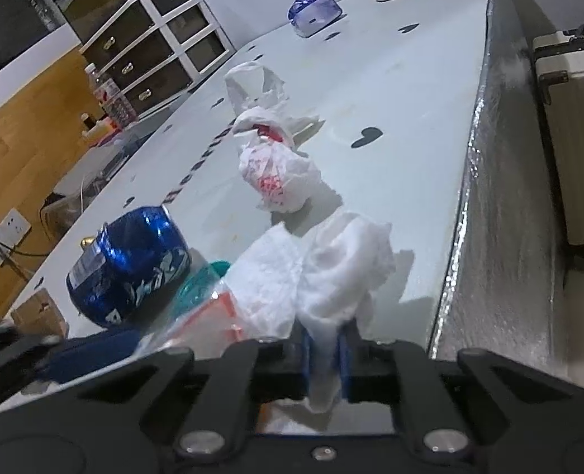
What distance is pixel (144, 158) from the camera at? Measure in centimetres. 72.4
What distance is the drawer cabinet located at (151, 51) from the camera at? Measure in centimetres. 95.4
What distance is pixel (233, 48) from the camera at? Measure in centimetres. 110.0
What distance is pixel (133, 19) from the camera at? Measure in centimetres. 89.8
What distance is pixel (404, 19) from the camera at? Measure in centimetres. 52.0
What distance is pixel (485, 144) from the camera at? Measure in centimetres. 26.0
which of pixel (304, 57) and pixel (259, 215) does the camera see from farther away pixel (304, 57)
